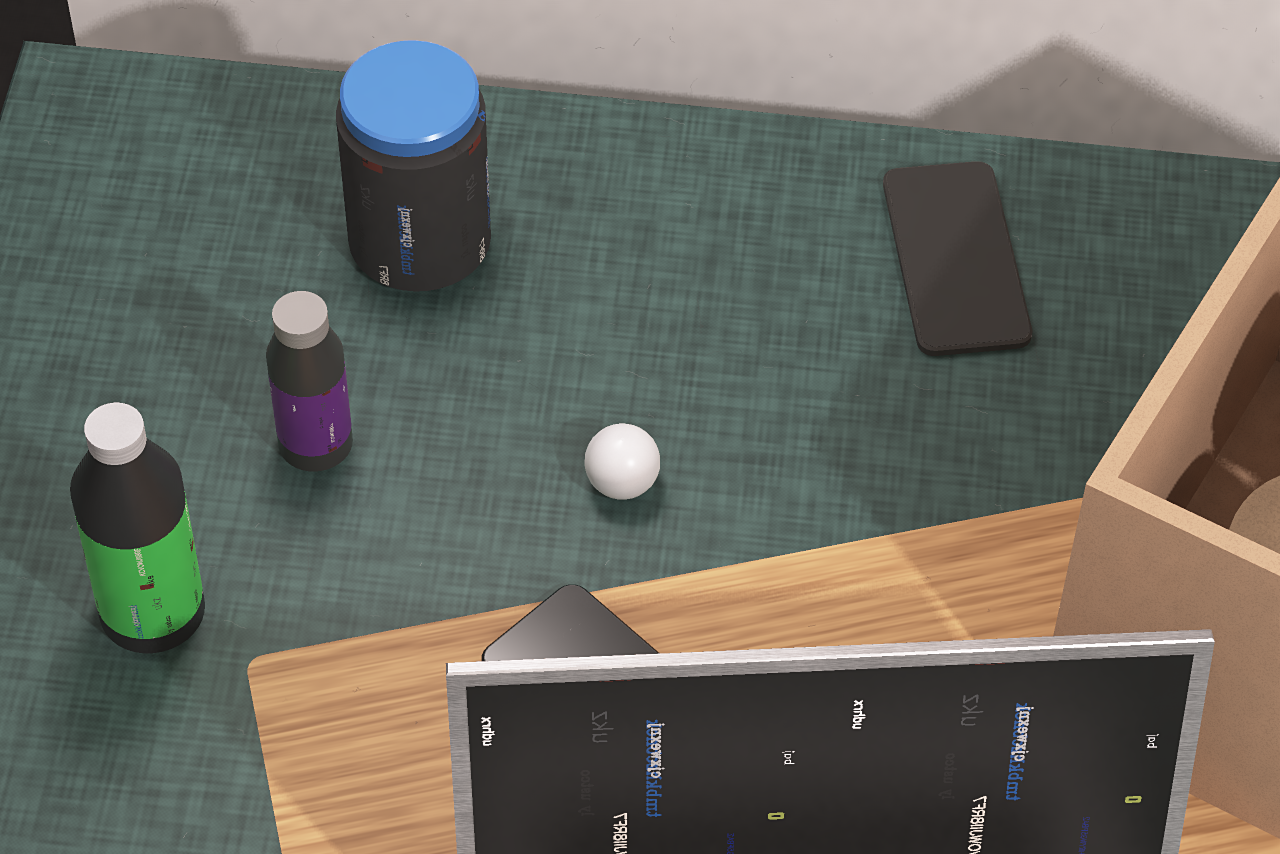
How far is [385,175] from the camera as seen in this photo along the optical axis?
71.04 inches

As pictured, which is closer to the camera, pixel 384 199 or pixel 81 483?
pixel 81 483

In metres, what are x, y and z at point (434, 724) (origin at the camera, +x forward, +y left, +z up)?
(1.719, 0.111, -0.161)

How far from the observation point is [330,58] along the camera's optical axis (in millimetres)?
2165

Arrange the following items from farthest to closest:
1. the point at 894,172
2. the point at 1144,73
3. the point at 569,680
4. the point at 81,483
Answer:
the point at 1144,73 > the point at 894,172 > the point at 81,483 > the point at 569,680

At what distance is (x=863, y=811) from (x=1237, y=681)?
0.674 feet

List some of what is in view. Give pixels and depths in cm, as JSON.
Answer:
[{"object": "bottle", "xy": [308, 384], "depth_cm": 175.0}]

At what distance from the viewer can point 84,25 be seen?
7.112 ft

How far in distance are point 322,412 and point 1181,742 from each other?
0.52 metres

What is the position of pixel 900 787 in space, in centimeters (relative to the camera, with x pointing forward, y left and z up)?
(154.3, -12.6, -17.5)

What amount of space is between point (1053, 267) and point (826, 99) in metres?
0.29

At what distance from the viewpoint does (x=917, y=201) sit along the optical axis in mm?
1929

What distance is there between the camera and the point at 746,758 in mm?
1523

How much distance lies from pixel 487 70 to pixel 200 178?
0.28 metres

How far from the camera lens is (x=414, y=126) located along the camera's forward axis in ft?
5.87

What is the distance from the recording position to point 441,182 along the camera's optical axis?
181.3cm

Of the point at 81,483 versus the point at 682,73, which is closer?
the point at 81,483

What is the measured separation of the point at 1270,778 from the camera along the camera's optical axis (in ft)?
5.40
